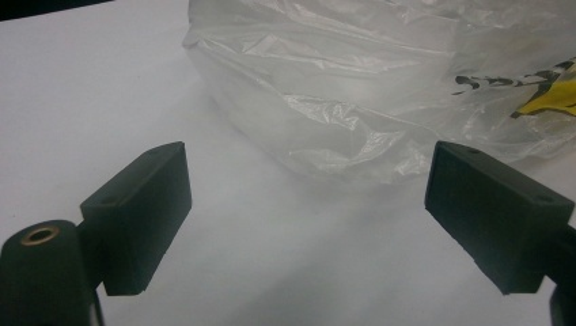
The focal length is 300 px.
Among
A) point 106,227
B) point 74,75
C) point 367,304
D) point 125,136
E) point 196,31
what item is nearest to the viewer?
point 106,227

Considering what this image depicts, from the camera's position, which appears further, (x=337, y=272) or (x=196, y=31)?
(x=196, y=31)

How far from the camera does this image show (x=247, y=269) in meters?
0.132

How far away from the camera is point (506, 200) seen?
0.071 metres

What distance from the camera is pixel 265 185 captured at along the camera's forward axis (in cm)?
16.7

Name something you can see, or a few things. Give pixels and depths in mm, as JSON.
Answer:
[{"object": "crumpled bag", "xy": [353, 88], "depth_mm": 160}]

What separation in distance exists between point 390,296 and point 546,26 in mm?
281

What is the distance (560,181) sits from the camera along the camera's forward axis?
0.557ft

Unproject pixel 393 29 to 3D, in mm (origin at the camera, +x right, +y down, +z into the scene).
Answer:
(50, -64, 141)

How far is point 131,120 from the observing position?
209 mm

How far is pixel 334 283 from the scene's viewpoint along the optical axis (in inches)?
5.05

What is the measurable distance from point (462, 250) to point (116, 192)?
0.478 ft

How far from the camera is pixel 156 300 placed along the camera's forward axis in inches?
4.83

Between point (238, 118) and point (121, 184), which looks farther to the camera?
point (238, 118)

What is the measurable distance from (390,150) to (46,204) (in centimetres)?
17.9

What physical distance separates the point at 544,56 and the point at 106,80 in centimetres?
34.1

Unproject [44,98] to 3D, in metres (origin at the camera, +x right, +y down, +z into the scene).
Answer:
(-0.191, -0.051, 0.229)

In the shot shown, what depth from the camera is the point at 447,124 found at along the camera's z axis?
0.152 metres
